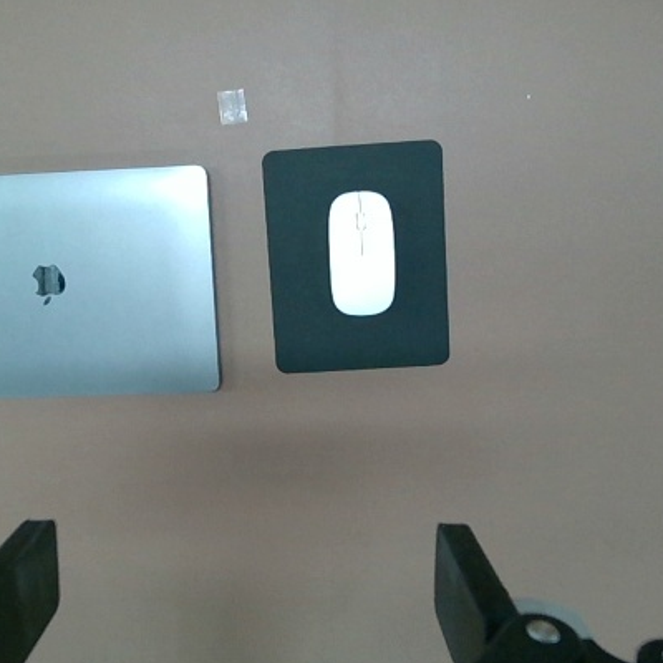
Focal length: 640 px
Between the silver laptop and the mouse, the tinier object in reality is the mouse.
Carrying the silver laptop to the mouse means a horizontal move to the right in the frame.
